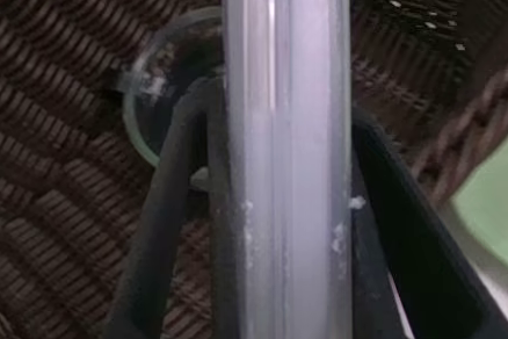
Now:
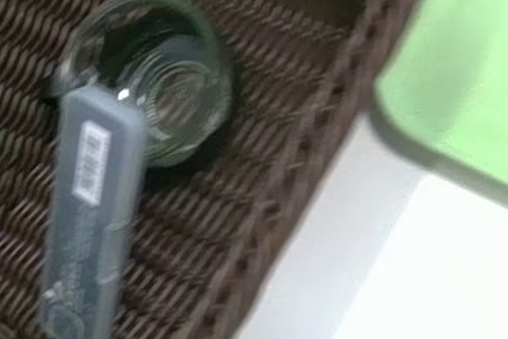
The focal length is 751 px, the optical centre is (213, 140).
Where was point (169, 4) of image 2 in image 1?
hidden
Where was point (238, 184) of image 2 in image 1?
hidden
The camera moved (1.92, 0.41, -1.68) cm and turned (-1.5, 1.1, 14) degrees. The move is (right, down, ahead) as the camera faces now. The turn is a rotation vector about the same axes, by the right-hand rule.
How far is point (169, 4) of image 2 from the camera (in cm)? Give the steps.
Match in image 1: hidden, so can't triangulate
Depth by eye ≈ 32.2 cm
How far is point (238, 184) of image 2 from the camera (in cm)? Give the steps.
Match in image 1: hidden, so can't triangulate
Depth by eye ≈ 34.9 cm
